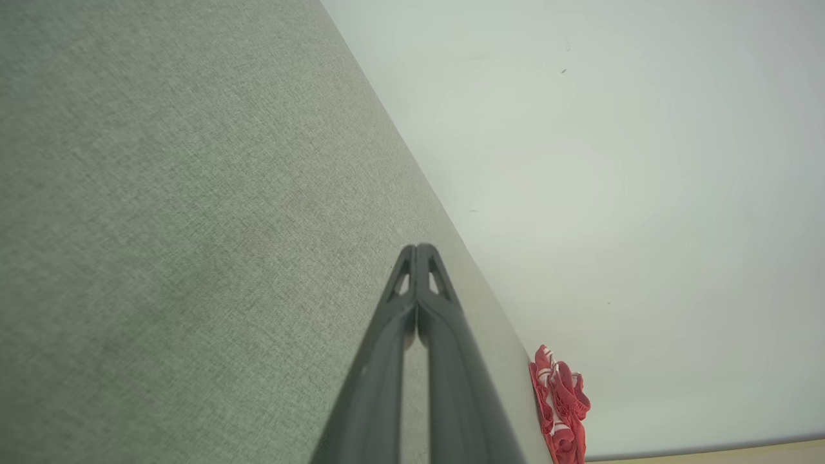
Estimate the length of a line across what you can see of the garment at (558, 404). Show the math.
Actual size ≈ 9.7 cm
Edges: (539, 409), (587, 399)
Apparent size = √((587 − 539)² + (409 − 399)²) = 49 px
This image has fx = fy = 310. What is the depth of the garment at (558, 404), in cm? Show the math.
Distance = focal length × actual size ÷ apparent size = 310 × 9.7 ÷ 49 = 61.4 cm
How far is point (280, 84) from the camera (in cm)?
26.5
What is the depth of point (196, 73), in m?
0.19
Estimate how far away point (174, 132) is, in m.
0.17
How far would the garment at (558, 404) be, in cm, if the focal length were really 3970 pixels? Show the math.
Distance = focal length × actual size ÷ apparent size = 3970 × 9.7 ÷ 49 = 785.9 cm
